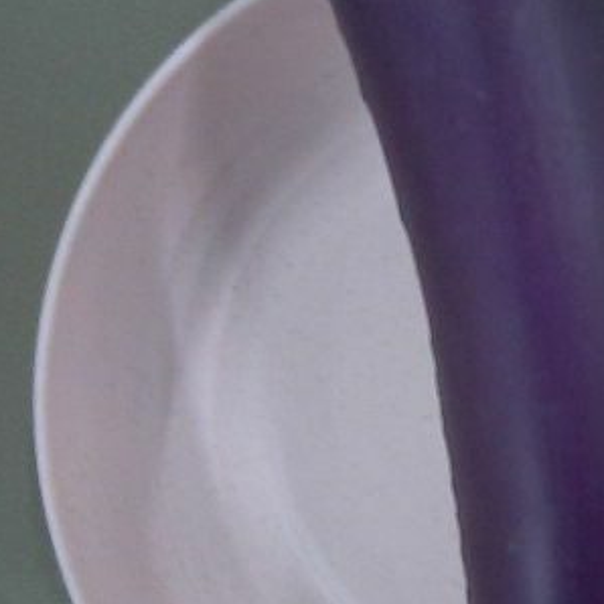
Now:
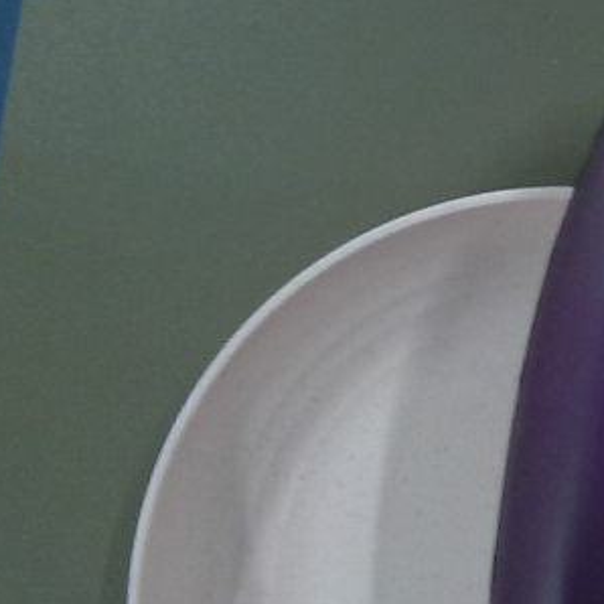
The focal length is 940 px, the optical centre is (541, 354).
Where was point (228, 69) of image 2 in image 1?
out of view
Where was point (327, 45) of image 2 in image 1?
out of view
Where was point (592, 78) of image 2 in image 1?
out of view
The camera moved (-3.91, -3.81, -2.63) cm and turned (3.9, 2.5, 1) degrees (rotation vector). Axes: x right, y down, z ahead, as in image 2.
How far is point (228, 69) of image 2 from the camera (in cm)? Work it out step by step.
In image 1: out of view, so can't triangulate
Depth ≈ 25.7 cm
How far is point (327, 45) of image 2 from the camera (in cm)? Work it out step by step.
In image 1: out of view, so can't triangulate
Depth ≈ 25.4 cm
